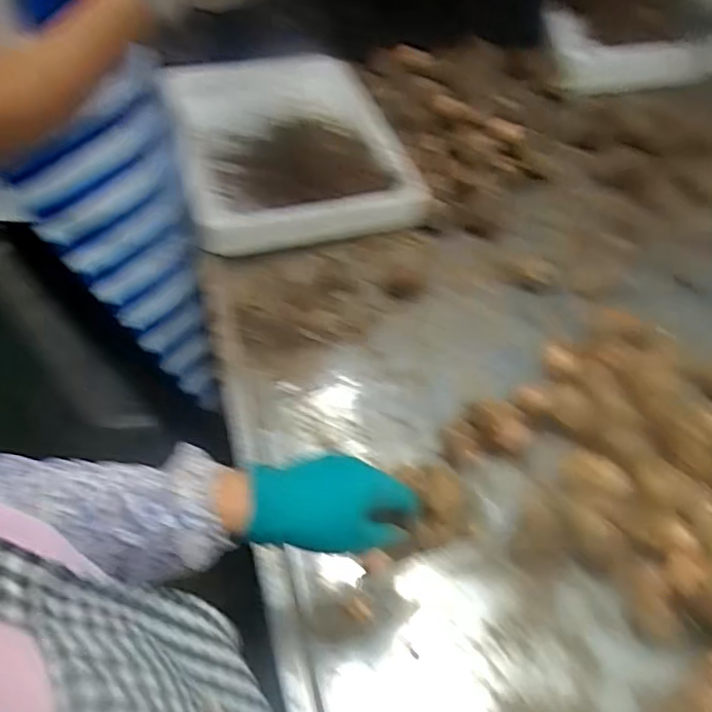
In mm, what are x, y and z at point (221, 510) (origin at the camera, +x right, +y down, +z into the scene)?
(-86, 100, 396)

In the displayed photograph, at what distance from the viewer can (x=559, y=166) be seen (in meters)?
0.99

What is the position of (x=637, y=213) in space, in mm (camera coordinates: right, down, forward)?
(406, -203, 887)

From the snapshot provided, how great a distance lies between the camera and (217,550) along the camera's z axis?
1.342 ft

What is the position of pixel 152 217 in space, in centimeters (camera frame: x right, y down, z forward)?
(-26.5, -17.9, 85.1)

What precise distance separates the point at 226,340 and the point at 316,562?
304 millimetres

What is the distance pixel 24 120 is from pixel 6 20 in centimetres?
9.5

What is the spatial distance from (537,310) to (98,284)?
565 mm

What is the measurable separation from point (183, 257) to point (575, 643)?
26.88 inches

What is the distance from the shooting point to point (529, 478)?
58.9cm

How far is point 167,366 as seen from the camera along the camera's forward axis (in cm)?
90.9

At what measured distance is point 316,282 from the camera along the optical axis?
0.85 metres

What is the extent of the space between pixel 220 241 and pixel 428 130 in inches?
18.42

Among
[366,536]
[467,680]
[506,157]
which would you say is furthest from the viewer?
[506,157]

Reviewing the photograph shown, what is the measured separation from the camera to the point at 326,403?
27.10 inches

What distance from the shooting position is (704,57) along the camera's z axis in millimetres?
1142

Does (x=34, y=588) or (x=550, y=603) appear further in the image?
(x=550, y=603)

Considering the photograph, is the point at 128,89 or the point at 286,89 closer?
the point at 128,89

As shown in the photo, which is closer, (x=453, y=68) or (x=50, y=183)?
(x=50, y=183)

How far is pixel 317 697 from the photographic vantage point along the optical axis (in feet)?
1.60

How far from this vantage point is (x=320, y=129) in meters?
1.08

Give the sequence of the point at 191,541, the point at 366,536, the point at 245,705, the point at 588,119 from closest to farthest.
the point at 245,705 → the point at 191,541 → the point at 366,536 → the point at 588,119

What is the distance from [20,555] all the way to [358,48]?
4.337ft
